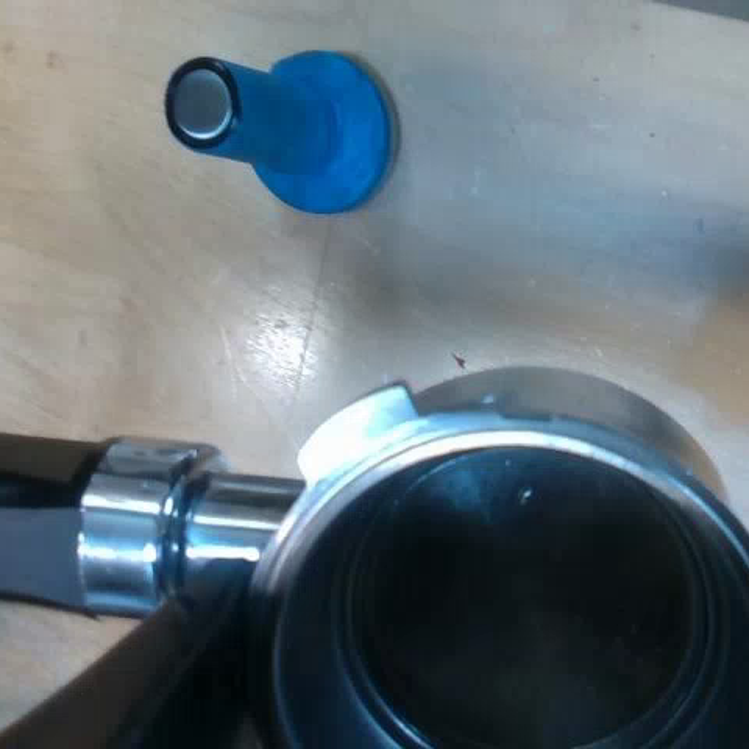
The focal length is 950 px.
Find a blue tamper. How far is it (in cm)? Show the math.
Position in the image: (298, 125)
Edges: (280, 60), (280, 200)
Size in the image = 200 - 60 = 140 px
Actual size ≈ 4.4 cm
Distance = focal length × actual size / size in the image = 950 × 4.4 / 140 = 29.9 cm
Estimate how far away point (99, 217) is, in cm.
35.3
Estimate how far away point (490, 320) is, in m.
0.308
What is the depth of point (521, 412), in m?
0.100
